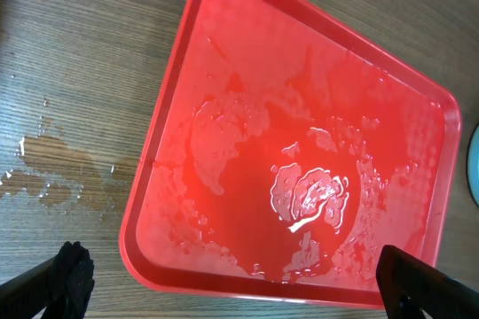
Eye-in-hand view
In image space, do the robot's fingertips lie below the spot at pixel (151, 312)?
no
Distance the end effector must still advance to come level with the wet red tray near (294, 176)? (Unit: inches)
7.8 in
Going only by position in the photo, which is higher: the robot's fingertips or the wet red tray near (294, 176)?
the wet red tray near (294, 176)
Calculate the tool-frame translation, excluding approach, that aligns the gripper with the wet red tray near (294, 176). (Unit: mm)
right by 64 mm, down by 78 mm
